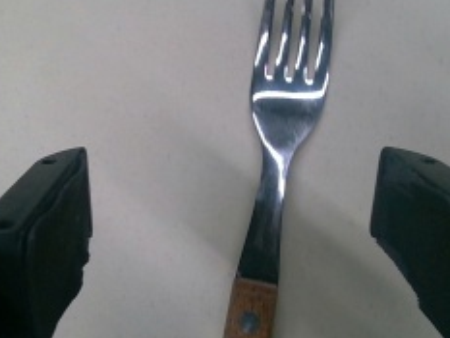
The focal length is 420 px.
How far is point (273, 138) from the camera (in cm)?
13.9
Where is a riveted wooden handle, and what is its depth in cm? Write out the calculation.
Position in the image: (253, 300)
Endpoints: (224, 328), (268, 335)
Size in pixels = √((268 − 224)² + (335 − 328)²) = 45 px
Physical size ≈ 1.4 cm
Distance from the camera = focal length × physical size / size in pixels = 420 × 1.4 / 45 = 13.1 cm
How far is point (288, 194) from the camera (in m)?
0.136
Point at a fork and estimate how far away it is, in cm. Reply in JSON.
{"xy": [286, 95], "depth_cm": 14.0}
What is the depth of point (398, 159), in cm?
9.0
